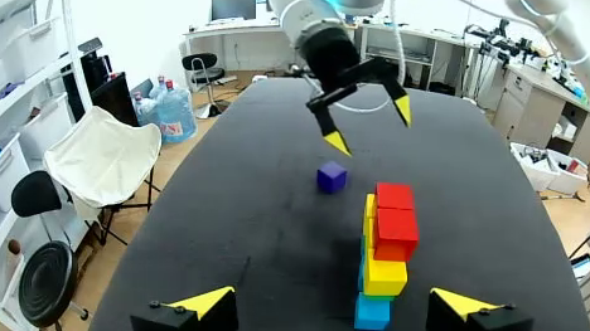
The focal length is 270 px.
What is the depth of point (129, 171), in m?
1.047
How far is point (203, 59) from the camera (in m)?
1.720
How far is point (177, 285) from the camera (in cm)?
26.5
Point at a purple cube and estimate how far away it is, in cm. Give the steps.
Pixel: (332, 175)
Endpoints: (332, 161), (332, 194)
Span in the image = 194 − 161 = 33 px
Physical span ≈ 4.9 cm
Distance from the camera = focal length × physical span / span in the image = 270 × 4.9 / 33 = 40.1 cm
